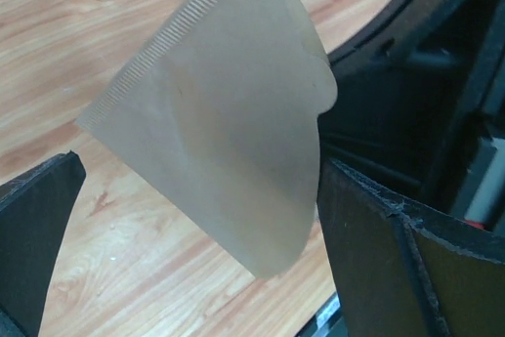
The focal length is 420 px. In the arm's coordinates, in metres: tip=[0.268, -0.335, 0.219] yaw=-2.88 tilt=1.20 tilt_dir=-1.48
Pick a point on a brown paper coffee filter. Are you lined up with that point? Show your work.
Brown paper coffee filter: pixel (205, 112)
Spot straight below the gripper: (167, 172)
Error right in the picture ≈ 0.004 m
Error up in the picture ≈ 0.020 m
Picture right, in the arm's axes = (cos(yaw), sin(yaw)) = (cos(-2.88), sin(-2.88)) = (-0.966, -0.259)
Picture up, in the arm's axes = (-sin(yaw), cos(yaw)) = (0.259, -0.966)
Move = error right × picture right + error up × picture up = 0.004 × (-0.966, -0.259) + 0.020 × (0.259, -0.966) = (0.001, -0.020) m
Target = tip + move = (0.268, -0.335) + (0.001, -0.020) = (0.269, -0.355) m
Distance to move = √(0.001² + (-0.020)²) = 0.02002 m
Lined up (within 0.02 m)? 0.02002 ≥ 0.02, so no
